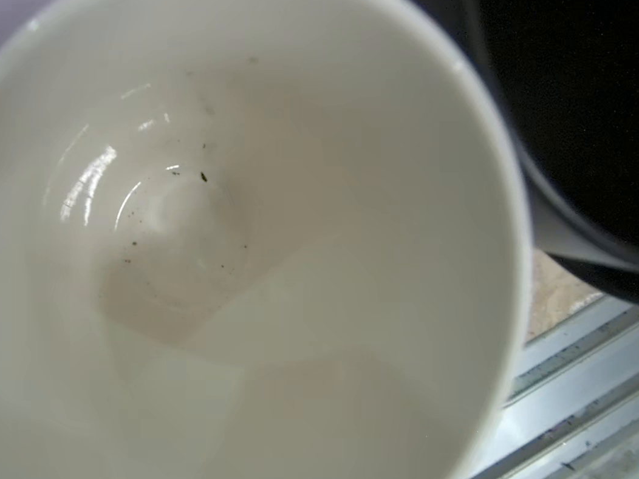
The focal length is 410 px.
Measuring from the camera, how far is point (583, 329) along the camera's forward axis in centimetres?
22.8

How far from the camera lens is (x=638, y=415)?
0.244 metres

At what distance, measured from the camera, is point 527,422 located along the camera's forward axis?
0.223 m

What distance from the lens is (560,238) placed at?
7.7 centimetres

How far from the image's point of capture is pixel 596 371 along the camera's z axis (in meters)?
0.234

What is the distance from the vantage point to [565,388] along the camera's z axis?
0.229 meters

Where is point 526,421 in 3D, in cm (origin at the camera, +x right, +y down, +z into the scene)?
(9.0, 7.9, 22.2)

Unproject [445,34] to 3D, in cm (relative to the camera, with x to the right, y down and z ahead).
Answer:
(1.7, -2.7, 6.6)

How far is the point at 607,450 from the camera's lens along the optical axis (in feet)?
0.783

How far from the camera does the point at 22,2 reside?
119 millimetres

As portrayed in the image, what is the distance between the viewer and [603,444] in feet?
0.779
